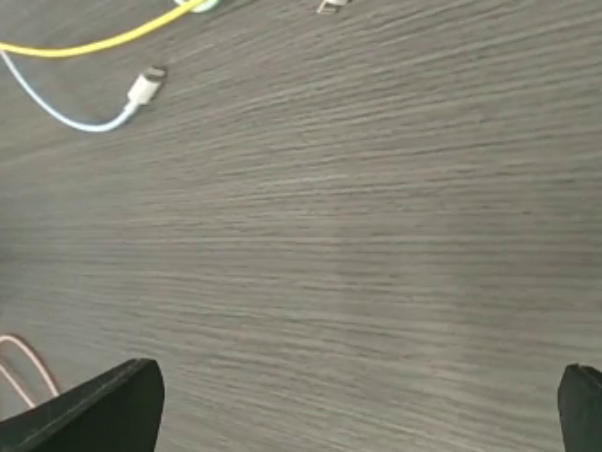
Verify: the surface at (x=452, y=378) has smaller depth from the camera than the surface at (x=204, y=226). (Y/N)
Y.

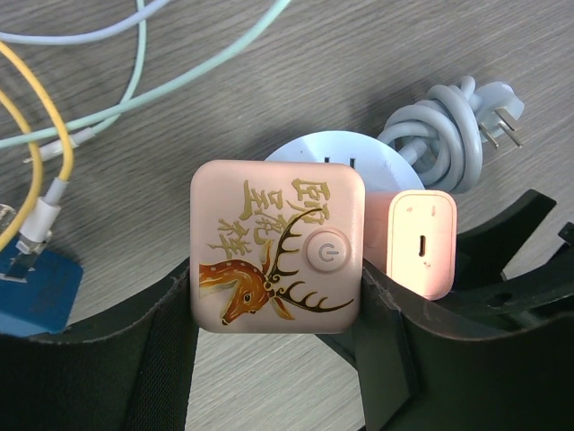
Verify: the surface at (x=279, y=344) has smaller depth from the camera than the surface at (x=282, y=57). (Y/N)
N.

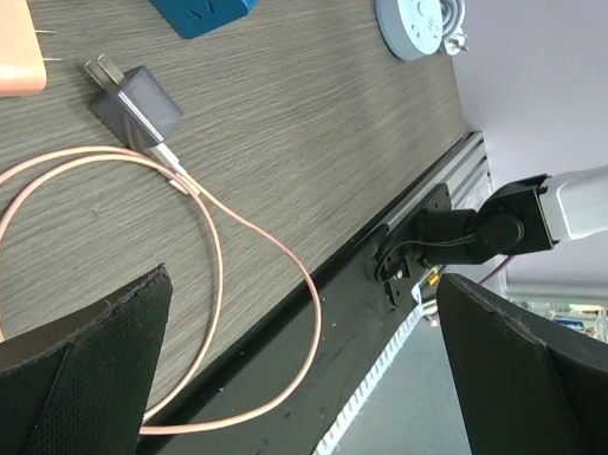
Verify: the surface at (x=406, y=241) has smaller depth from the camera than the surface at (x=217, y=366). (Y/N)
N.

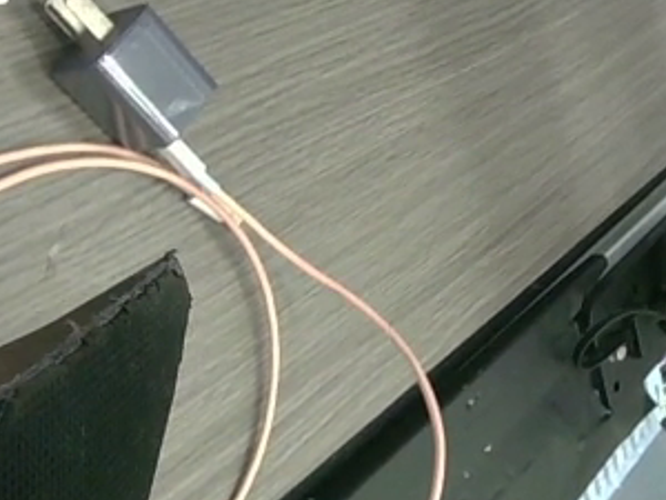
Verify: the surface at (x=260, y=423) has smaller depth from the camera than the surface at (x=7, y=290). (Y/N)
N.

